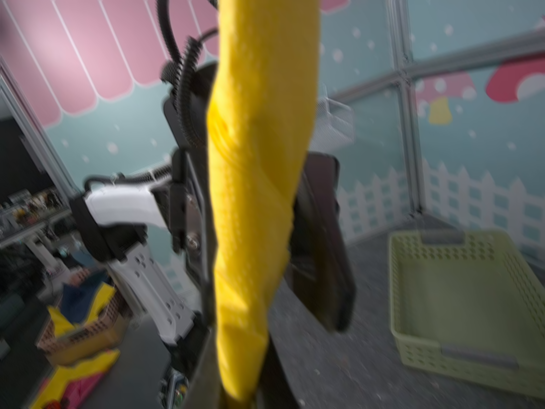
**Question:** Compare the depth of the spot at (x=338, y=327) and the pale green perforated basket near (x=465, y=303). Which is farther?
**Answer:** the pale green perforated basket near (x=465, y=303)

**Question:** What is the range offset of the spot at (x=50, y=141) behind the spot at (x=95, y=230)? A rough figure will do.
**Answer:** 23 cm

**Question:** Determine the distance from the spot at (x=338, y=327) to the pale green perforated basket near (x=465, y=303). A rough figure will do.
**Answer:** 62 cm

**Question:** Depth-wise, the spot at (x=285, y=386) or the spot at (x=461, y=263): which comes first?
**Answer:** the spot at (x=285, y=386)

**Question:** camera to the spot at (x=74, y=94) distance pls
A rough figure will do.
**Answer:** 56 cm

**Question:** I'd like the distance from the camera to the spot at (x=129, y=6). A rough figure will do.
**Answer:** 53 cm

